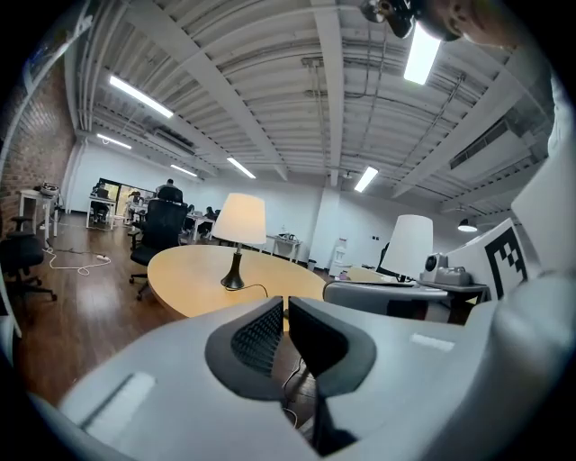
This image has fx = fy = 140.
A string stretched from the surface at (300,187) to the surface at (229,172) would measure 10.0 ft.
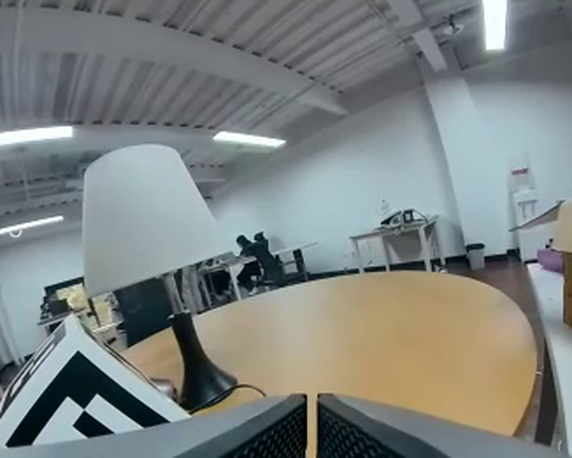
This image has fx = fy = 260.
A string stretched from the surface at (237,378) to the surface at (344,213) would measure 13.8 ft.
